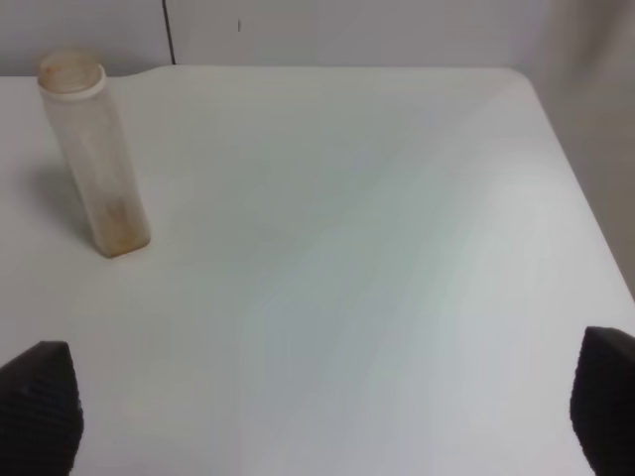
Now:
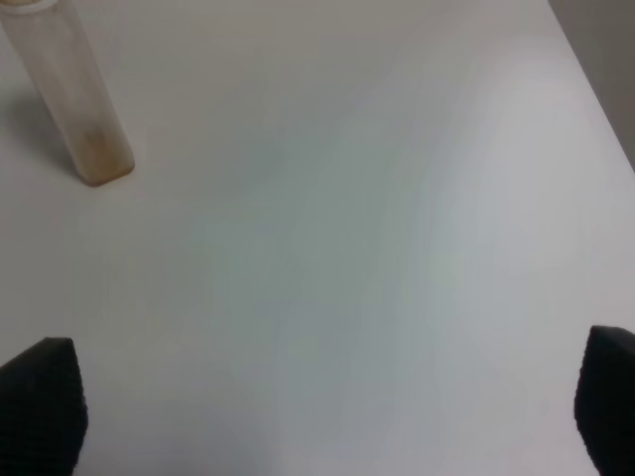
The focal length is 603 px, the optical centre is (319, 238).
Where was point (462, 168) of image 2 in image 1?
[459, 264]
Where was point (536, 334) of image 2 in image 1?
[523, 434]
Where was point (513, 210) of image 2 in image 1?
[505, 309]
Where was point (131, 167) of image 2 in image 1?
[147, 241]
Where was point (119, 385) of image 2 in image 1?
[118, 457]
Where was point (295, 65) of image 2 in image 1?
[307, 156]
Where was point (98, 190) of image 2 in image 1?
[114, 261]
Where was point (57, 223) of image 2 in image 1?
[71, 292]
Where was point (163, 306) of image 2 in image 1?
[166, 381]
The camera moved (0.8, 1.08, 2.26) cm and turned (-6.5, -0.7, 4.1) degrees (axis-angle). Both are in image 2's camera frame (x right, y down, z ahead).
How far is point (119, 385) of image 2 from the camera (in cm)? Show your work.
In image 1: (118, 457)
Lens distortion: small
Corrected for the turn = (118, 457) rotated by (6.5, 0.7, -4.1) degrees = (146, 395)
Disparity in x = 146 − 119 = 27 px
Pixels from centre = 146 − 319 = -173 px
Depth = (focal length × move right − pixels from centre × move ahead) ÷ disparity = (603 × 0.8 − (-173) × 2.26) ÷ 27 = (482.4 − (-390.98)) ÷ 27 = 873.38 ÷ 27 = 32.3 cm
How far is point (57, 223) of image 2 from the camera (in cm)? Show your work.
In image 1: (71, 292)
Lens distortion: small
Corrected for the turn = (71, 292) rotated by (6.5, 0.7, -4.1) degrees = (83, 241)
Disparity in x = 83 − 57 = 26 px
Pixels from centre = 83 − 319 = -236 px
Depth = (focal length × move right − pixels from centre × move ahead) ÷ disparity = (603 × 0.8 − (-236) × 2.26) ÷ 26 = (482.4 − (-533.36)) ÷ 26 = 1015.76 ÷ 26 = 39.1 cm
